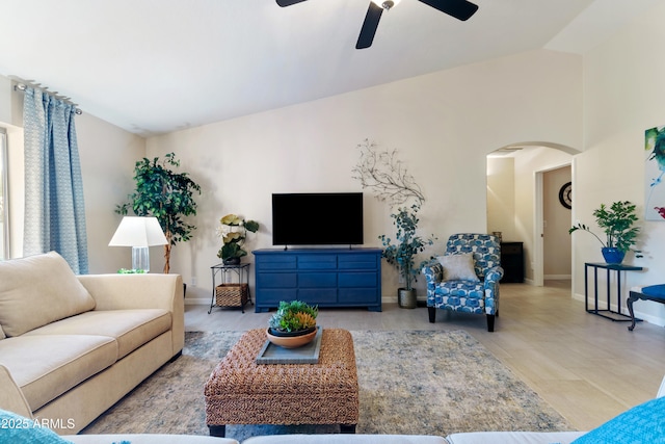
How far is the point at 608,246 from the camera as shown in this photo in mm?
3555

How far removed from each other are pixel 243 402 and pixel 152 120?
3.63 metres

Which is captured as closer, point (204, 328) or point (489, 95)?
point (204, 328)

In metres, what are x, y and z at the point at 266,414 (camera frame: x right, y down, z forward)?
(-0.30, 0.88, 1.43)

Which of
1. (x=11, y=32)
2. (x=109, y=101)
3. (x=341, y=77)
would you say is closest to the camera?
(x=11, y=32)

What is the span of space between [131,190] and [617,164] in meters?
6.10

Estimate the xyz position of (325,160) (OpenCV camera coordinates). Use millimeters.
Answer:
(-93, -844, 4297)

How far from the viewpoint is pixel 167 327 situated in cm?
235

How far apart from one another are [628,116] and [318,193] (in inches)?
146

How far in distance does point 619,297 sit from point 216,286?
4.87 m

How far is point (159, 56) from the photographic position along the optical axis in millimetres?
2607

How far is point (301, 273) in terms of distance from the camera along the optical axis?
3863 mm

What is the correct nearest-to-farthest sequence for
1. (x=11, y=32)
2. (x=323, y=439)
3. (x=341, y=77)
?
(x=323, y=439) → (x=11, y=32) → (x=341, y=77)

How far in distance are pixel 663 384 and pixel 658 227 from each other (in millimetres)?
3583

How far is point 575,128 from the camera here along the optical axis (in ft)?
13.8

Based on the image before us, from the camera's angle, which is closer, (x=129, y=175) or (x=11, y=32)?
(x=11, y=32)

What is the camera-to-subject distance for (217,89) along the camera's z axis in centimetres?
338

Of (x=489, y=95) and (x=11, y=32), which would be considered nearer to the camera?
(x=11, y=32)

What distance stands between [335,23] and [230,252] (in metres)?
2.83

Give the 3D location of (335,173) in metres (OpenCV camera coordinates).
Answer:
(0.04, -0.67, 4.29)

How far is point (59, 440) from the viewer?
0.61 meters

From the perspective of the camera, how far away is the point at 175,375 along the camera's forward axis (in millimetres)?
2225

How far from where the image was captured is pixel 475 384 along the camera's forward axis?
6.75 feet
